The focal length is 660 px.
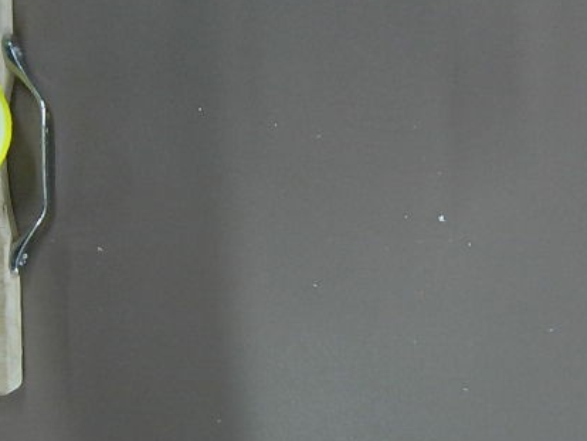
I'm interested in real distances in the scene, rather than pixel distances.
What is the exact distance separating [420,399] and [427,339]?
3.2 cm

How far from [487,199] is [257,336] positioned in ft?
0.454

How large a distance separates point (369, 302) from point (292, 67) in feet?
0.414

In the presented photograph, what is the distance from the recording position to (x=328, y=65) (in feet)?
1.089

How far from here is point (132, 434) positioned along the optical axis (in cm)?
34.8

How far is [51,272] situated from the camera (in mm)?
346

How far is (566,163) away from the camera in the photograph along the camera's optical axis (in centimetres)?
32.8

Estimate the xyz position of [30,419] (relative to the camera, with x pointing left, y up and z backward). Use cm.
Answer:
(13.8, -10.5, -35.1)

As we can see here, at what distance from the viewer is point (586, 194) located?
32.8 centimetres

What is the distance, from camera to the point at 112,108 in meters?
0.339

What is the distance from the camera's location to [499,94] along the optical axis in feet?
1.075

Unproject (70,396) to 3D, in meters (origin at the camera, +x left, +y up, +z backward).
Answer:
(0.117, -0.092, -0.349)

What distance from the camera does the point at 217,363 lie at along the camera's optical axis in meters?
0.344

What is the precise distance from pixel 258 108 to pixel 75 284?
0.429 ft

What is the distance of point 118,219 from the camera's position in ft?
1.123

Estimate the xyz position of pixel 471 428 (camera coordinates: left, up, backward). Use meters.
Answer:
(-0.094, -0.110, -0.338)

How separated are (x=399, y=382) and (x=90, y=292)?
167 millimetres

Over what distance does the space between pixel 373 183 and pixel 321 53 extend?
0.231ft
